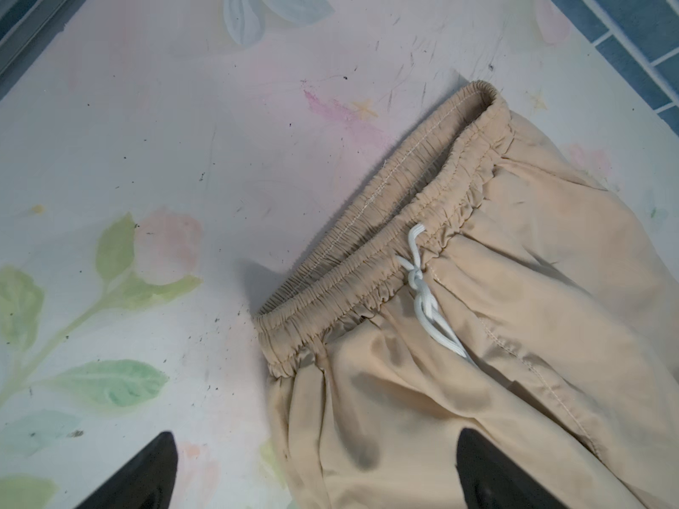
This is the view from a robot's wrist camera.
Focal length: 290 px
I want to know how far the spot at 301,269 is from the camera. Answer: 20cm
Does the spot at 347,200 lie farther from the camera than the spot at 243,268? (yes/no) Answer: yes
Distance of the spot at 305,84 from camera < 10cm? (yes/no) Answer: no
